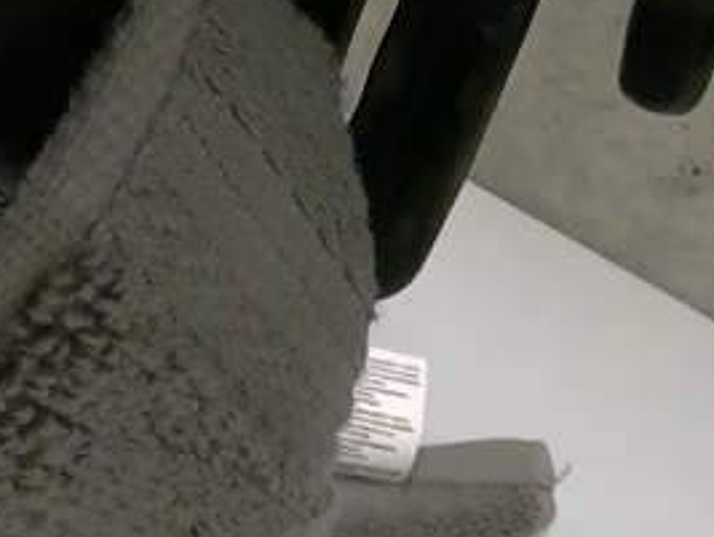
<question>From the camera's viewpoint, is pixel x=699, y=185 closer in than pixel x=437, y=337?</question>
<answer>no</answer>
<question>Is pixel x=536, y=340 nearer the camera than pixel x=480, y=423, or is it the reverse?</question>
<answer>pixel x=480, y=423</answer>
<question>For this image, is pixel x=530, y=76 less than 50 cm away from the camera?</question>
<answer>no</answer>
